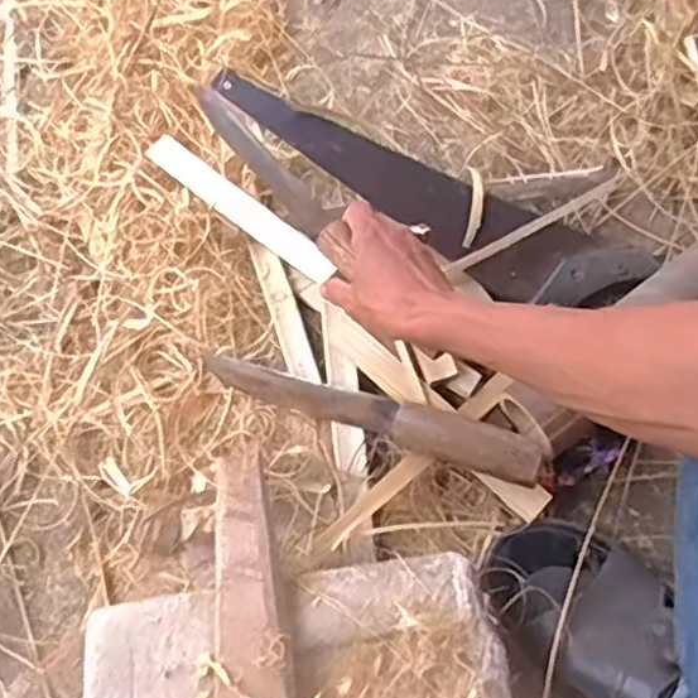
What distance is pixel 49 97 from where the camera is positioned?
77.1cm

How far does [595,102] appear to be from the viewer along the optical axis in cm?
74.9

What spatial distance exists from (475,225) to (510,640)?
1.126ft

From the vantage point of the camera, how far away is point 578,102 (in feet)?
2.469

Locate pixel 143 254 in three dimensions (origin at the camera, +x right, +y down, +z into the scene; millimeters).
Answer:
(-191, -88, 708)

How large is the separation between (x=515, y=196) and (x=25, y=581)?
546 mm

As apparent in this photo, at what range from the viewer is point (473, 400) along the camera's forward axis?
666mm

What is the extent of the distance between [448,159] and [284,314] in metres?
0.231

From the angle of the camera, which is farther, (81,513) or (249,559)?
(81,513)

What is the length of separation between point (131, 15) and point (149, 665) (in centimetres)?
61.9

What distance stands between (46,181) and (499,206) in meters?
0.435

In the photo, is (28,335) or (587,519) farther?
(28,335)

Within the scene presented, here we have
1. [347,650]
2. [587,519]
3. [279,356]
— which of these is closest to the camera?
[347,650]

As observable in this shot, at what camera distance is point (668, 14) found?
74.2 cm

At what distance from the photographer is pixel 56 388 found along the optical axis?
0.697 m

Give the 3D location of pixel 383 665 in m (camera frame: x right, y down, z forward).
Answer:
(0.023, 0.212, 0.535)

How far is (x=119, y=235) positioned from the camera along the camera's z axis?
0.715 meters

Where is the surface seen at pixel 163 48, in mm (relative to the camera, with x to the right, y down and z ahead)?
(-189, -306, 764)

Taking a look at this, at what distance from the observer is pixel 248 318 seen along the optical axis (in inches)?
27.72

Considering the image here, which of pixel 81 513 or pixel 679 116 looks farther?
pixel 679 116

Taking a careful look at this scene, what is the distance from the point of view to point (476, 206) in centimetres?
69.2

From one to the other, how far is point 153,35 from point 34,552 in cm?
51.1

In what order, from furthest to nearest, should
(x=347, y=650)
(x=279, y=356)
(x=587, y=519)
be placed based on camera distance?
(x=279, y=356), (x=587, y=519), (x=347, y=650)
